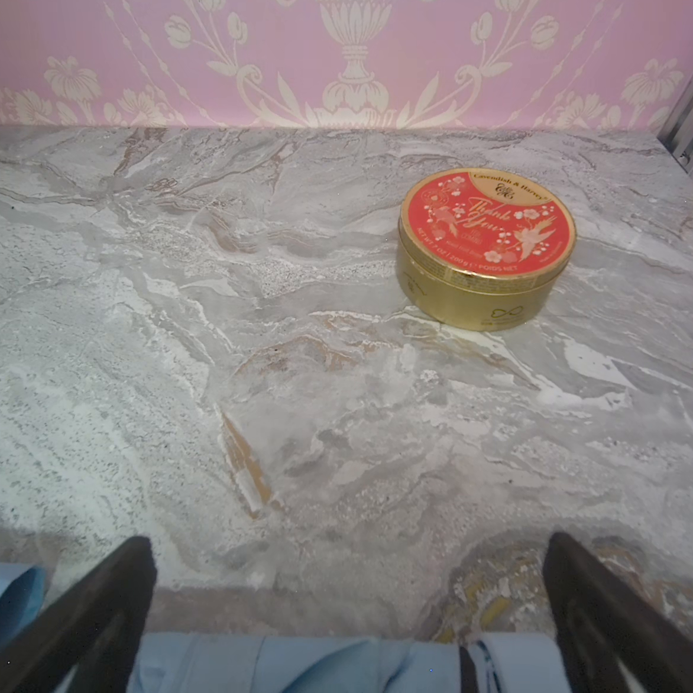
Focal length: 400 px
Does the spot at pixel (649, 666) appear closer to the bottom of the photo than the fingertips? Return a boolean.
true
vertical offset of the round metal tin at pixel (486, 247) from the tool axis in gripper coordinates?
30 mm up
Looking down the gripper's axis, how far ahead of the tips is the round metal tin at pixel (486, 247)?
148 mm
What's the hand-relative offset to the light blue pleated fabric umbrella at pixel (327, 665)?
4 mm to the left, 36 mm down and 4 mm back
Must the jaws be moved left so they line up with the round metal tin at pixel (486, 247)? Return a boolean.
false
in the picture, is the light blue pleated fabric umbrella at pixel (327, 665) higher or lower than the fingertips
lower
